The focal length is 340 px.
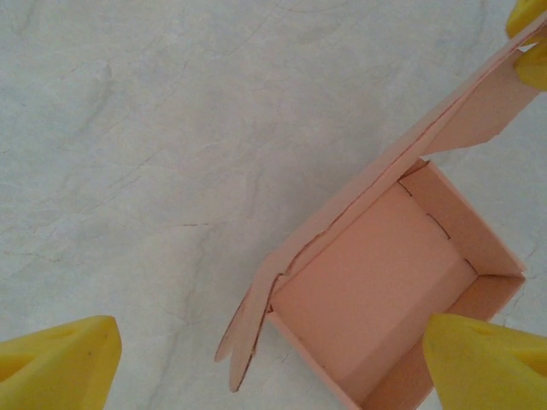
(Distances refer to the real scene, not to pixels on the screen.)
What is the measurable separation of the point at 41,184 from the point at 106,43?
0.394 feet

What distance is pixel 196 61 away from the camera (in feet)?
0.88

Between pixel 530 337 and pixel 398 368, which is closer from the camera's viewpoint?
pixel 530 337

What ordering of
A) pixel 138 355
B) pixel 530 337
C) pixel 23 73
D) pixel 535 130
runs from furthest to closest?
pixel 535 130
pixel 23 73
pixel 138 355
pixel 530 337

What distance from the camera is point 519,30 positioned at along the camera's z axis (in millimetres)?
146

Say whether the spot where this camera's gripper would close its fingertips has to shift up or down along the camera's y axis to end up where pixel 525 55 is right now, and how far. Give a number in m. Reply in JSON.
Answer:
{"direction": "up", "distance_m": 0.098}

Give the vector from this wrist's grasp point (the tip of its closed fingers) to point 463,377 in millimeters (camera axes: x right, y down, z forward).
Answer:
(44, 4, -17)

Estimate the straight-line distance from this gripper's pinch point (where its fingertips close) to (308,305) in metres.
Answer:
0.16

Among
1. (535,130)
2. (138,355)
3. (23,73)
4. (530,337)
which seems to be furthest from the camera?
(535,130)

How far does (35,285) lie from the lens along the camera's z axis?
8.73 inches

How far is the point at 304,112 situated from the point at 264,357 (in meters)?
0.19

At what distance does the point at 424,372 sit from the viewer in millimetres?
222

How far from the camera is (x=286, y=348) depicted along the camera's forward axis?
23.6 centimetres

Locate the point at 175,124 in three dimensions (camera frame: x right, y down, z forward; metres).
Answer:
(-0.071, -0.063, 0.256)

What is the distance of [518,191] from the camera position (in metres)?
0.29

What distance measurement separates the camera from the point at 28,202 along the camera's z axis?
0.757 ft

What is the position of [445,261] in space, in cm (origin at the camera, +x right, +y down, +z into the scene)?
(14.1, 4.4, 26.5)

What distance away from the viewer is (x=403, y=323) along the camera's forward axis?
0.25 meters

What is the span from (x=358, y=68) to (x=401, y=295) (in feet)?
0.63

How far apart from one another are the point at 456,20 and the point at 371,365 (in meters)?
0.32

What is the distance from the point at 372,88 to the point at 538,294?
218mm

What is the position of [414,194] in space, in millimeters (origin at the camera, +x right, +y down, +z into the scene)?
(116, -9, 266)

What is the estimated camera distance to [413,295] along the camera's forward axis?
0.840 ft

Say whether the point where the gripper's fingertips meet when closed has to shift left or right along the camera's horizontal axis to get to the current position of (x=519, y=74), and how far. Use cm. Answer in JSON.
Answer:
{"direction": "right", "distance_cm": 10.7}

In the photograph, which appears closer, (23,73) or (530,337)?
(530,337)

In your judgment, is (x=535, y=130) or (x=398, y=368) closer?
(x=398, y=368)

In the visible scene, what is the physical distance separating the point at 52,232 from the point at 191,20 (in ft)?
0.64
